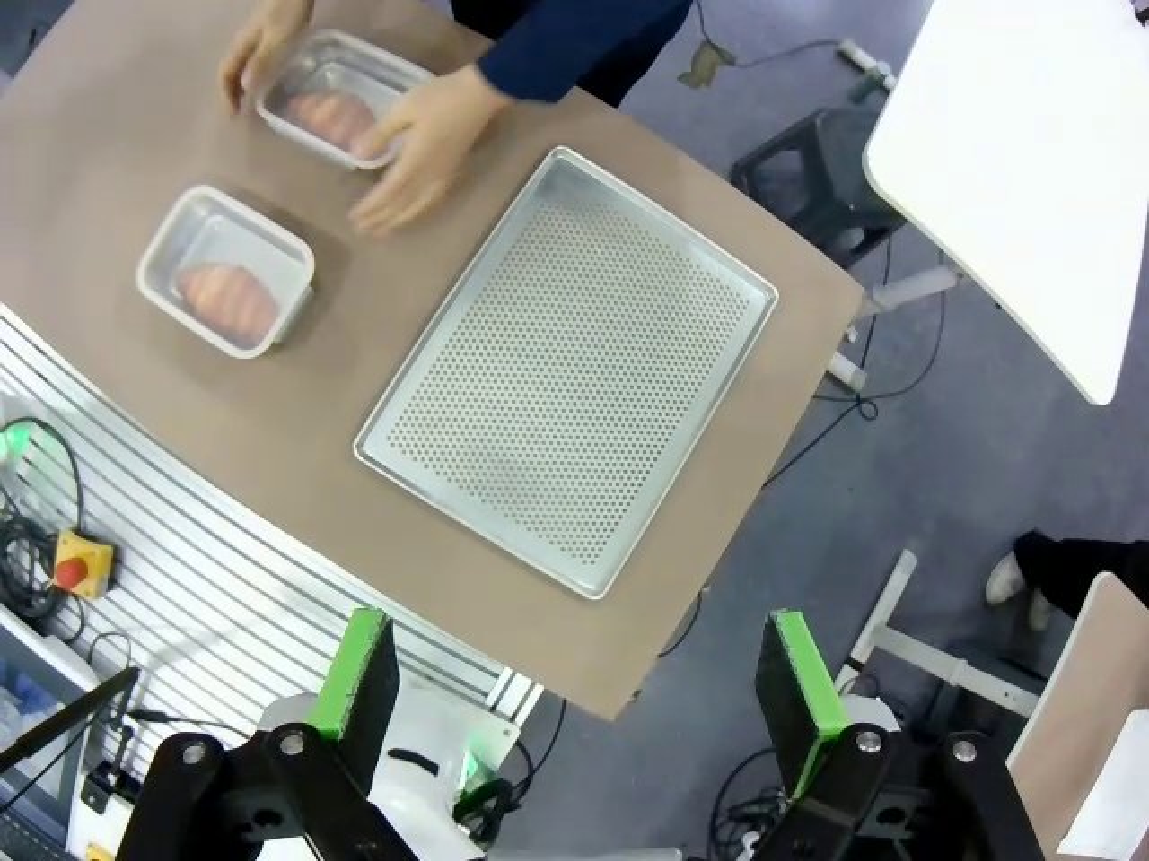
(1) Do you know how wide the tray @ (544, 413) is?
Solution: That'd be about 305 mm.
